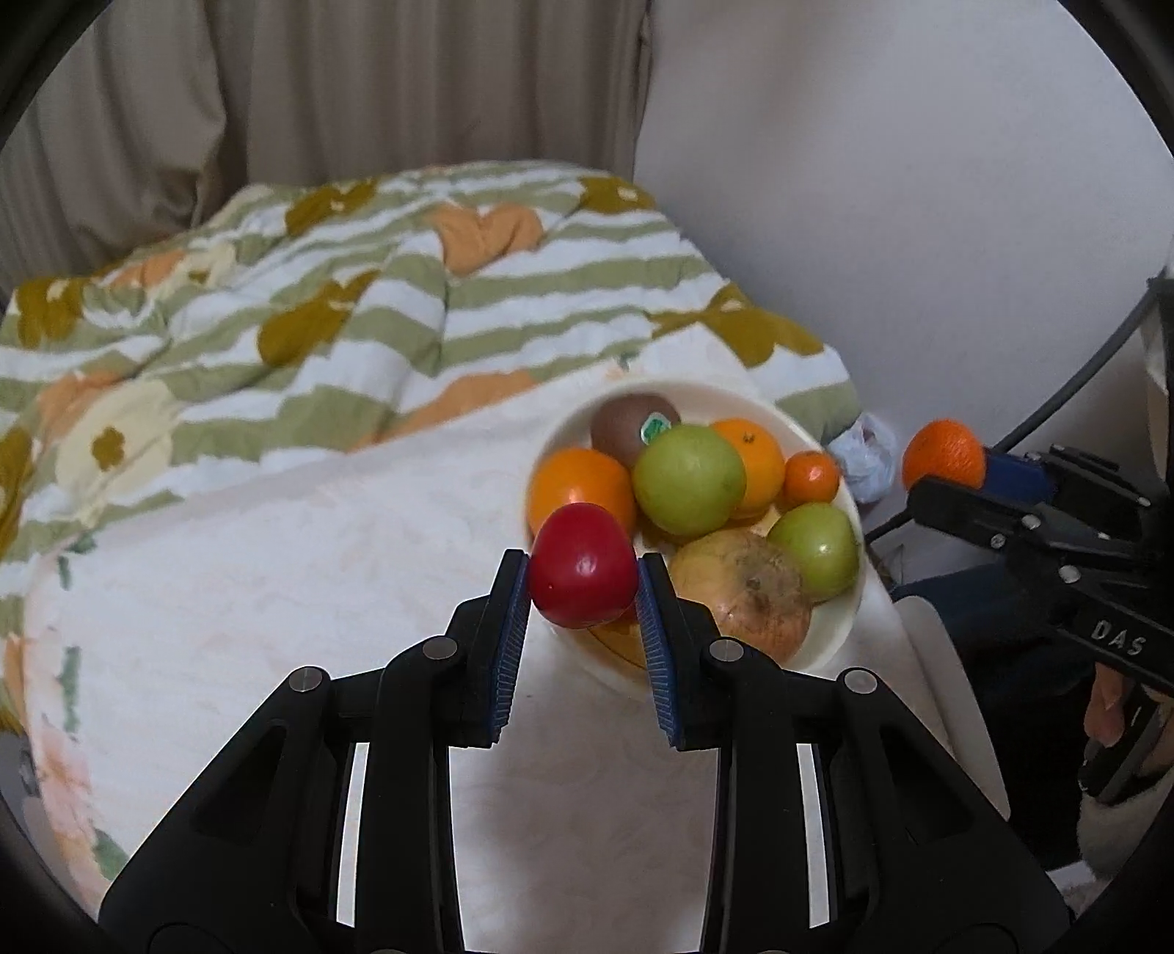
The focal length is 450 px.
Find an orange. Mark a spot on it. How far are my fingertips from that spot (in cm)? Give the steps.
Where the fingertips would meet: pixel (584, 566), depth ≈ 13.1 cm
Orange: pixel (577, 475), depth ≈ 20.3 cm
Ahead = object depth − fingertip depth = 20.3 − 13.1 = 7.2 cm
Right of the fingertips ≈ -0.3 cm
Down from the fingertips ≈ -2.3 cm
Distance = √(ahead² + right² + down²) = √(7.2² + (-0.3)² + (-2.3)²) = 7.6 cm
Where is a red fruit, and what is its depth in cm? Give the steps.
Location: (585, 581)
Edges: (529, 565), (636, 565)
Apparent size = 636 − 529 = 107 px
Real size ≈ 2.7 cm
Depth = focal length × real size ÷ apparent size = 450 × 2.7 ÷ 107 = 11.4 cm
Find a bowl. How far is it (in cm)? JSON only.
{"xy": [698, 402], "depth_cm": 28.4}
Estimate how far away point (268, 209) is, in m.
0.723
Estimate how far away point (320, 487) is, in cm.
24.0
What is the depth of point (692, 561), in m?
0.181
